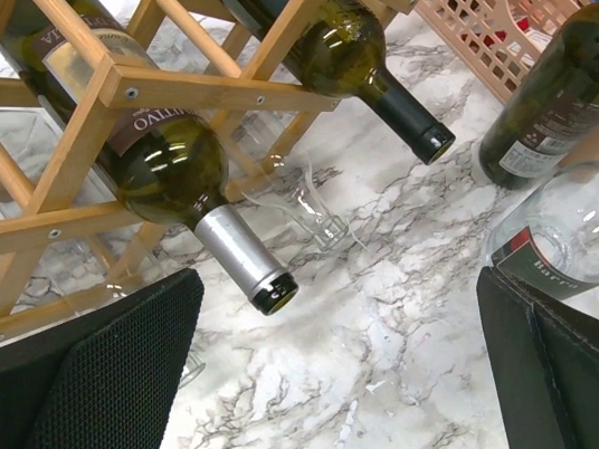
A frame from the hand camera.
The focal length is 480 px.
The depth of the wine rack located at x=123, y=85 is 246 mm.
The depth of the upright dark bottle located at x=566, y=78 is 338 mm.
The depth of point x=522, y=383 is 107 mm.
The depth of point x=554, y=78 is 348 mm.
The depth of point x=125, y=213 is 332 mm.
The depth of point x=134, y=27 is 373 mm.
The wine rack located at x=123, y=85 and point x=350, y=110 sit about 313 mm from each other.
